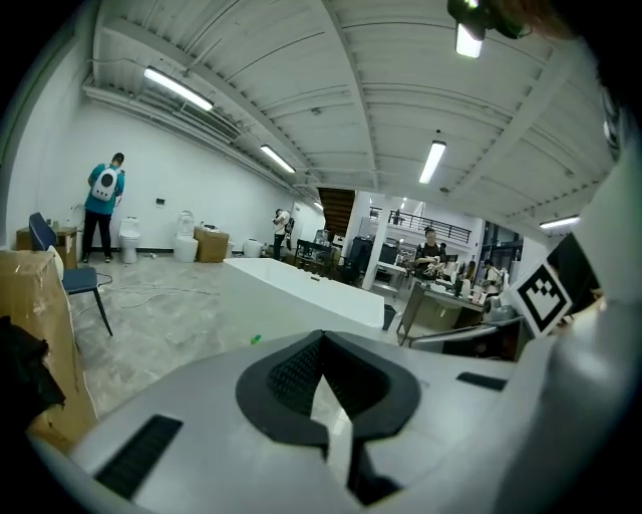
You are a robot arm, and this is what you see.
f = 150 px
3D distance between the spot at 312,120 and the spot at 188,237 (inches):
132
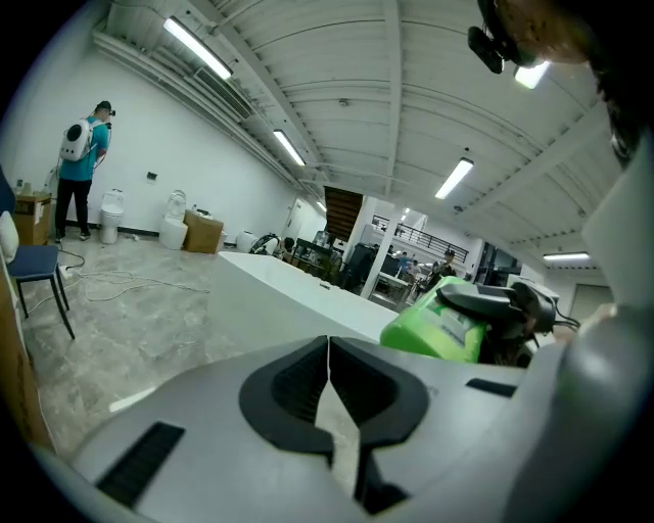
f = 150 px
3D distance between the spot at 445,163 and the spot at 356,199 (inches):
114
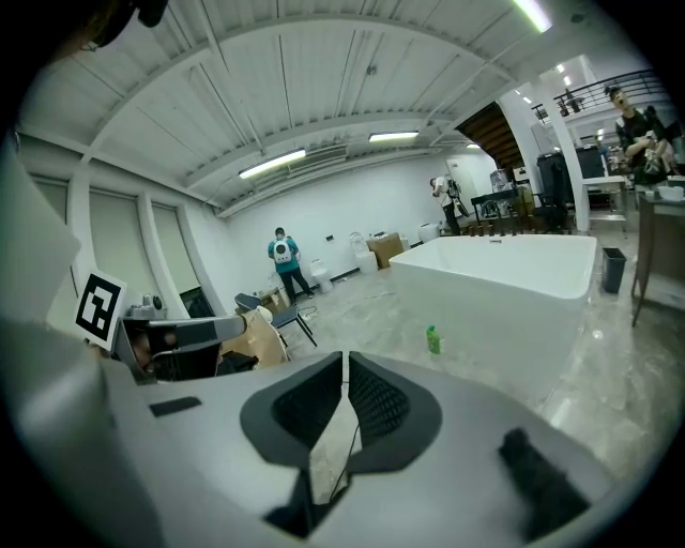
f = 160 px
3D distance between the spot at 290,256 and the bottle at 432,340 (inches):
114
